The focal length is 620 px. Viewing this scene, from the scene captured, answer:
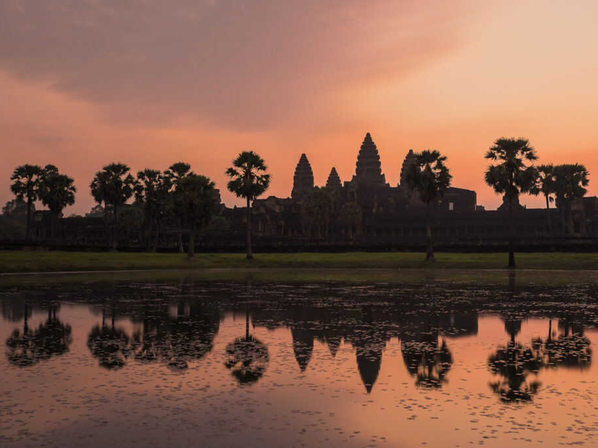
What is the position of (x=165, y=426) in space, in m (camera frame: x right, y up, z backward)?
(-1.70, -2.59, -7.90)

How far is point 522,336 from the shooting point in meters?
15.1

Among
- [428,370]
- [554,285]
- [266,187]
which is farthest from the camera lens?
[266,187]

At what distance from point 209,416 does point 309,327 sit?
8.54m

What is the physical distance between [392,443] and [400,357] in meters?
5.28

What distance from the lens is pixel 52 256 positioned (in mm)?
53493

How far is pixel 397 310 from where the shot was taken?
67.1 feet

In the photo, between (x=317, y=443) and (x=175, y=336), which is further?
(x=175, y=336)

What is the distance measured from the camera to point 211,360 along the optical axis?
12184 mm

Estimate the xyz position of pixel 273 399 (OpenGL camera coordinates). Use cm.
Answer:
(-38, -262, -921)

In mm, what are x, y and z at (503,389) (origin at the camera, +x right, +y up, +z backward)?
(3261, -2643, -9844)

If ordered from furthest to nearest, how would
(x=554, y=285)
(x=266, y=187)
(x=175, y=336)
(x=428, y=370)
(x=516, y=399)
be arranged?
(x=266, y=187) → (x=554, y=285) → (x=175, y=336) → (x=428, y=370) → (x=516, y=399)

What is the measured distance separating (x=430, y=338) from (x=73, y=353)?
8.14 metres

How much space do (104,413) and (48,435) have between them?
100 cm

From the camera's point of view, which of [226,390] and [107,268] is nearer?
[226,390]

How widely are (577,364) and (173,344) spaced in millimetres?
8493

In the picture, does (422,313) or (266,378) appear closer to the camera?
(266,378)

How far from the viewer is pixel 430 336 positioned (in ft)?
49.9

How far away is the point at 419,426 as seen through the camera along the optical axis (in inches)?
313

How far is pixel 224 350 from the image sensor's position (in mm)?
13285

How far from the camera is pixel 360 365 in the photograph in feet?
38.4

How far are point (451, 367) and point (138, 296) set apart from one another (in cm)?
1732

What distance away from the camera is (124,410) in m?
8.63
